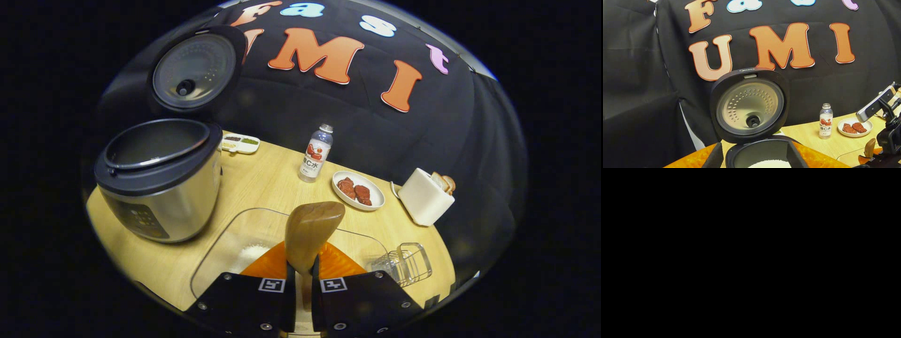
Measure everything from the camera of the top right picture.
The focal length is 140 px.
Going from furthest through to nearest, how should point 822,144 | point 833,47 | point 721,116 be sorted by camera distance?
point 833,47 → point 822,144 → point 721,116

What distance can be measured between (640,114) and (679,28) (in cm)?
73.0

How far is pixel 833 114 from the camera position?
0.778 meters

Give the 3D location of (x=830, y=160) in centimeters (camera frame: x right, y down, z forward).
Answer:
(6.7, 7.3, 8.5)

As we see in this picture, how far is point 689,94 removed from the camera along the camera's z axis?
946mm

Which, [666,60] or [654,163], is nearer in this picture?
[654,163]

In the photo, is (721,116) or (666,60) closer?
(721,116)

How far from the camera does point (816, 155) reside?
0.100 m

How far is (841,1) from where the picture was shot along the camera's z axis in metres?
0.634

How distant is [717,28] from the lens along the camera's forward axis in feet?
2.612

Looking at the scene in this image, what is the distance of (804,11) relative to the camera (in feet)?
2.300

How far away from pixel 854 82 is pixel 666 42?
4.565ft

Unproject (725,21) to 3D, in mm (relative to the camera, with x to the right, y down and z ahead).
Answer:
(-167, -458, 780)

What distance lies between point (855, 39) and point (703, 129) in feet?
4.493

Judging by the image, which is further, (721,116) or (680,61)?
(680,61)

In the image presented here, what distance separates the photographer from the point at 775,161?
1.266 ft

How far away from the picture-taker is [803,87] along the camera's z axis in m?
0.784

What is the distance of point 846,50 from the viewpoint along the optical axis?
69.3 centimetres

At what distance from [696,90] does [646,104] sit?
0.397 metres

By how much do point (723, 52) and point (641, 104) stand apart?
626mm

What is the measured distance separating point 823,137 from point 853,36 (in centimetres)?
74.1

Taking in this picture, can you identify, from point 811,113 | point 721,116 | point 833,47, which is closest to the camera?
point 721,116

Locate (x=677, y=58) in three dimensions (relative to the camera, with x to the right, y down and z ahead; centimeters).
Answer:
(-54.6, -21.4, 88.2)
